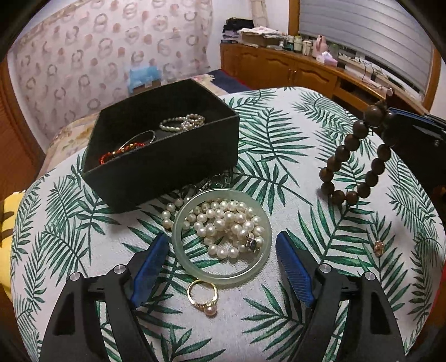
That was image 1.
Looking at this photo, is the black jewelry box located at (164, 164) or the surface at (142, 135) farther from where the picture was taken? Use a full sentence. Between the surface at (142, 135) and the black jewelry box located at (164, 164), the one that lies farther from the camera is the surface at (142, 135).
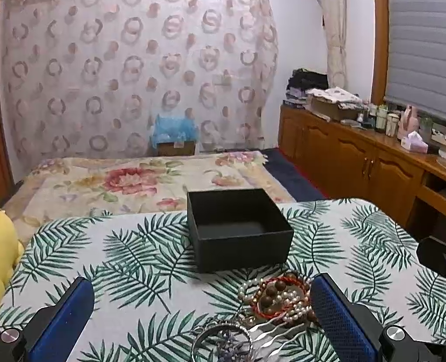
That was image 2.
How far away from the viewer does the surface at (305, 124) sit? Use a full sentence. Seen from the camera, the surface at (305, 124) lies at a depth of 83.0 inches.
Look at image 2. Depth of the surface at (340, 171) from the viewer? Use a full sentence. In camera coordinates, the surface at (340, 171) has a depth of 68.6 inches.
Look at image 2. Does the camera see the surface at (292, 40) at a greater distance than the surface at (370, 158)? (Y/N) Y
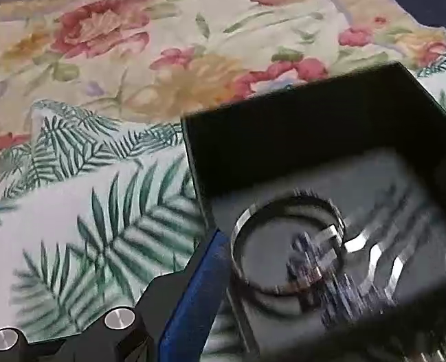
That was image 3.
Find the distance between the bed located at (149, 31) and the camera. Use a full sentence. From the viewpoint of this photo, the bed located at (149, 31) is 37.5 inches away.
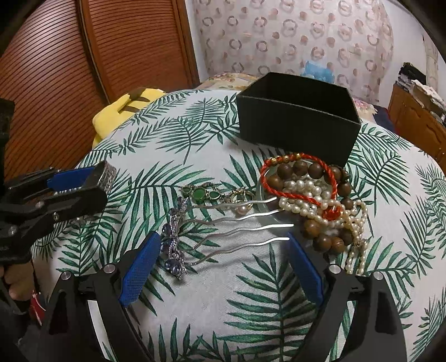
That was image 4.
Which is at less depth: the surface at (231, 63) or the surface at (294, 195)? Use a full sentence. When the surface at (231, 63) and the surface at (294, 195) are compared by distance to the camera, the closer is the surface at (294, 195).
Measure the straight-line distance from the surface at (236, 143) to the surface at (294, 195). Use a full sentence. The distance of the surface at (236, 143) from the surface at (294, 195) is about 4.2 inches.
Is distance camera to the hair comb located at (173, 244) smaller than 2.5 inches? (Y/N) N
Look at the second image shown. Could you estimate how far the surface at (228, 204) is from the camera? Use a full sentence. From the lens, the surface at (228, 204) is about 17.5 inches away.
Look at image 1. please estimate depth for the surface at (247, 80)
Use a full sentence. Along the camera's viewing axis, the surface at (247, 80) is 61.6 inches out.
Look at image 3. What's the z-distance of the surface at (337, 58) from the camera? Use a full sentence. Seen from the camera, the surface at (337, 58) lies at a depth of 29.9 inches.
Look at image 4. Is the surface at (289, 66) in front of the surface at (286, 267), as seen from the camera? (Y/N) N
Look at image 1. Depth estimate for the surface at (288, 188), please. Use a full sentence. The image puts the surface at (288, 188) at a depth of 5.9 inches.
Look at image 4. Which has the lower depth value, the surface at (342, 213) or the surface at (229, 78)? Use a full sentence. When the surface at (342, 213) and the surface at (229, 78) are compared by distance to the camera, the closer is the surface at (342, 213).
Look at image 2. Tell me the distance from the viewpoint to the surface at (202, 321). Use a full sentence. Looking through the camera, the surface at (202, 321) is about 10.5 inches away.
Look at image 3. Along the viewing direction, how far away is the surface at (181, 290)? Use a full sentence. The camera sees the surface at (181, 290) at a depth of 3.8 inches.
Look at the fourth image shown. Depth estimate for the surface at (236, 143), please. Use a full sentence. In camera coordinates, the surface at (236, 143) has a depth of 7.8 inches.
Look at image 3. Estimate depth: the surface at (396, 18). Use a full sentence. The surface at (396, 18) appears at a camera distance of 33.3 inches.
